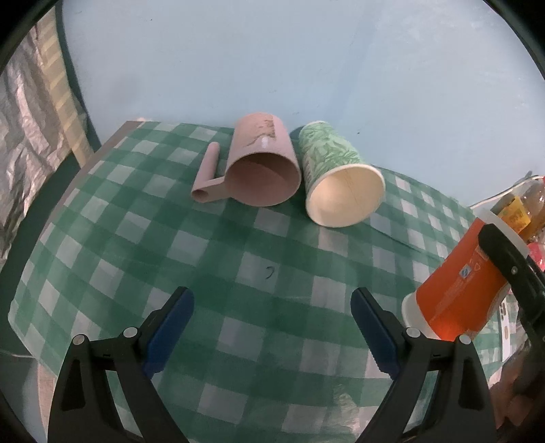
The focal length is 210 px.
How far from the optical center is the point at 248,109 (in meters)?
0.280

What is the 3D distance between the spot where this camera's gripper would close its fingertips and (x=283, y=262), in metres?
0.066

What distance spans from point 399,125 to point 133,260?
1.301ft

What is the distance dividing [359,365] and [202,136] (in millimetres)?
349

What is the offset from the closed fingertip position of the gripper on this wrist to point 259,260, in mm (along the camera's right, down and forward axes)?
(-10, -6, 62)

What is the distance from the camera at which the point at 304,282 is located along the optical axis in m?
0.189

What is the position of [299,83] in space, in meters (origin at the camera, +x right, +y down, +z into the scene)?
(0.040, -0.201, 0.238)

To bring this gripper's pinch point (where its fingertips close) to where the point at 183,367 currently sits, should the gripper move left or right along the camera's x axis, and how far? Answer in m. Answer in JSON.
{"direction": "left", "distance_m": 0.069}

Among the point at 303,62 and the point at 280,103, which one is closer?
the point at 303,62

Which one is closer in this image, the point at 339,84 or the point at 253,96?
the point at 339,84

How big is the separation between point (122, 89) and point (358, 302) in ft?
1.461

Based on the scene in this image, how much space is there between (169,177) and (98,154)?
0.156 metres

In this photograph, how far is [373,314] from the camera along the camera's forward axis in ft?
0.265

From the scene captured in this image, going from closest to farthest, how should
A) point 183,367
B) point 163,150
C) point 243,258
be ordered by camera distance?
point 183,367 → point 243,258 → point 163,150

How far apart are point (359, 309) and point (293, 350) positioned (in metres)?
0.086

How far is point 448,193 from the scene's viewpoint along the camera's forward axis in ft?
1.102

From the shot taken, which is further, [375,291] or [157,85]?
[157,85]

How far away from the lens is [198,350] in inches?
5.47

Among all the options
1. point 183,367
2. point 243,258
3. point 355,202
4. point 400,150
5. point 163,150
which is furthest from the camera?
point 400,150

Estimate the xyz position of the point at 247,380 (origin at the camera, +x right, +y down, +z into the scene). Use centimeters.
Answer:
(-1.8, 11.9, 13.3)

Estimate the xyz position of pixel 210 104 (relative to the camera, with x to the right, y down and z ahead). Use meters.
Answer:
(-0.094, -0.195, 0.275)

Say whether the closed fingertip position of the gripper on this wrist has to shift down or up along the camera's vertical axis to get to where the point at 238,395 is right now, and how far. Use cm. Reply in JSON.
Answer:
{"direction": "down", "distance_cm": 9.5}

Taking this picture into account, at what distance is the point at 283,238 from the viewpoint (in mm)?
210

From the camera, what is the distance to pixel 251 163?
9.34 inches

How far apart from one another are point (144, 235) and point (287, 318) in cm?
15.8

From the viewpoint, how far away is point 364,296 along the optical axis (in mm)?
95

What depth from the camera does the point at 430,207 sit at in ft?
1.005
